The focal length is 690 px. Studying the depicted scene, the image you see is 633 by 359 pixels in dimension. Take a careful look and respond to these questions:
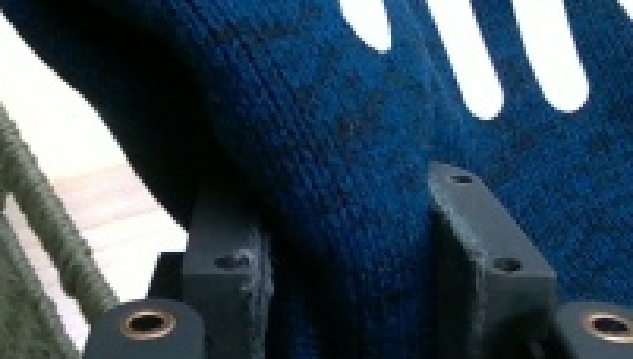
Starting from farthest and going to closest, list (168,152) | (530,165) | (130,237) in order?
1. (130,237)
2. (530,165)
3. (168,152)

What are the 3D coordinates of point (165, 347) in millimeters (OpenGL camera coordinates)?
(-15, -17, -67)

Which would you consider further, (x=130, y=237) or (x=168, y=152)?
(x=130, y=237)

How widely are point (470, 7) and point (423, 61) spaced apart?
0.04 metres

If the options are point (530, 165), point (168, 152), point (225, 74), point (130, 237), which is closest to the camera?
point (225, 74)

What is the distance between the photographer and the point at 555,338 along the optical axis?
70 mm

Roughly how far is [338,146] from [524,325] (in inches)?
1.17

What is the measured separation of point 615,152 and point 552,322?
0.09 meters

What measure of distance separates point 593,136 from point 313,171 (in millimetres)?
84

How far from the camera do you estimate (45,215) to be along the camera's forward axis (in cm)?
20.2

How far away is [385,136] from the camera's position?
3.50 inches

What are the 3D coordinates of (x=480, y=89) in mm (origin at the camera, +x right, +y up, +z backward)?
(31, 17, -132)

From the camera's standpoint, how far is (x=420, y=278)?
89 millimetres

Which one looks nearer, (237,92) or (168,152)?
(237,92)

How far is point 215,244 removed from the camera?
0.08 m

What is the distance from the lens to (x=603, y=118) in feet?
0.48

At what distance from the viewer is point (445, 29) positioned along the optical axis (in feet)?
0.41

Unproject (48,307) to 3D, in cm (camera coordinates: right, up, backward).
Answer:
(-9.3, -4.4, -23.1)

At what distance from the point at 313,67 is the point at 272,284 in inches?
1.11

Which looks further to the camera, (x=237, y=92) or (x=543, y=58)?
(x=543, y=58)

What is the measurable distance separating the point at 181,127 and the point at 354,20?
3.6 cm

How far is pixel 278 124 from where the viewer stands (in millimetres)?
83

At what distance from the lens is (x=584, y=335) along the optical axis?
0.07 metres
